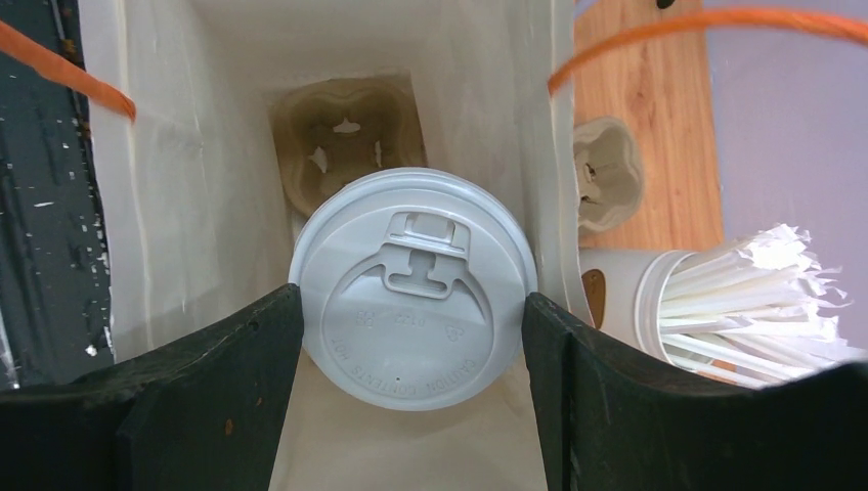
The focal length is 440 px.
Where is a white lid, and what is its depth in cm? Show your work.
Pixel: (414, 273)
Edge pixels: (377, 404), (442, 172)
Span in the image = sqrt((442 - 377)^2 + (404 - 172)^2) = 241 px
Physical span ≈ 8.4 cm
Distance = focal length * physical span / span in the image = 440 * 8.4 / 241 = 15.3 cm
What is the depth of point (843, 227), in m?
0.528
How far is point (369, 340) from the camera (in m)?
0.147
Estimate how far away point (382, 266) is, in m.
0.140
